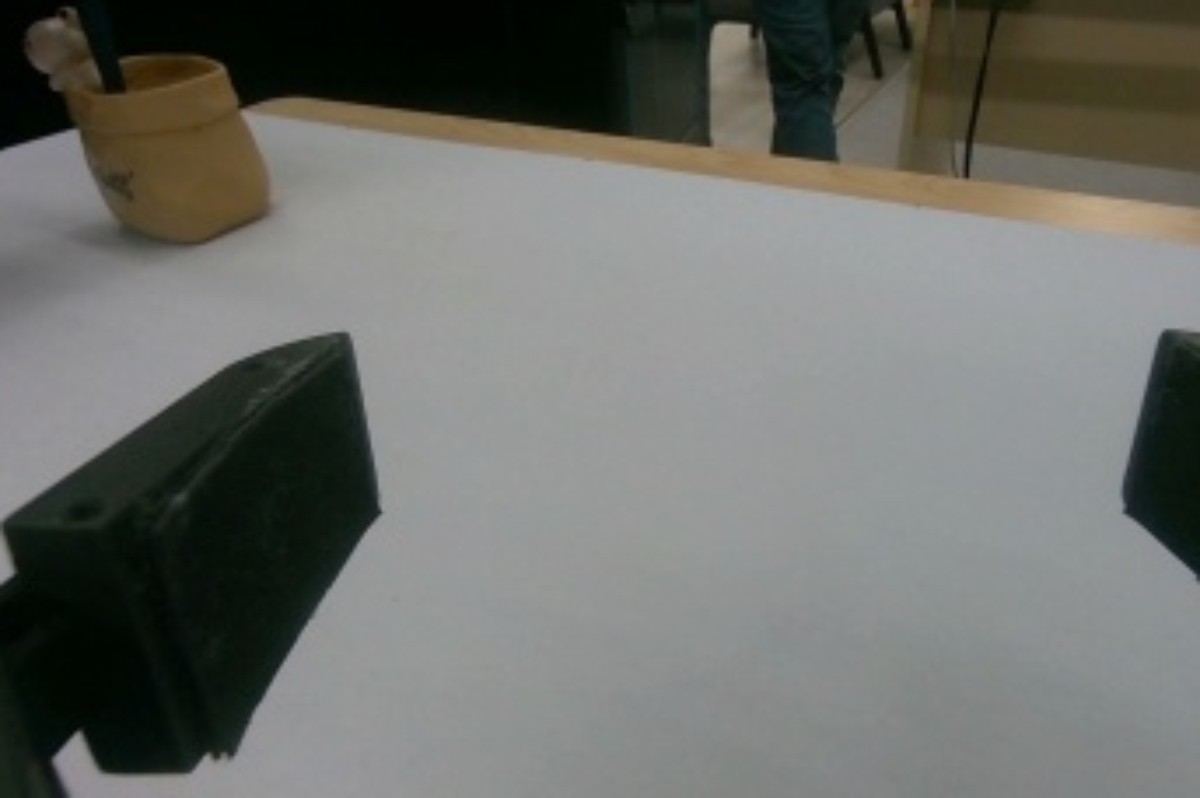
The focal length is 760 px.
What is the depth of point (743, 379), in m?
0.280
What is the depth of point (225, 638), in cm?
6.4
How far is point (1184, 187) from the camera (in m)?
1.956
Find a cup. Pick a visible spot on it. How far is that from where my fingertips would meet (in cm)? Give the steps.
Where the fingertips would meet: pixel (755, 421), depth ≈ 11.2 cm
Cup: pixel (169, 148), depth ≈ 36.7 cm
Ahead = object depth - fingertip depth = 36.7 - 11.2 = 25.5 cm
Right of the fingertips ≈ -26.4 cm
Down from the fingertips ≈ -11.8 cm
Total distance = √(ahead² + right² + down²) = √(25.5² + (-26.4)² + (-11.8)²) = 38.6 cm
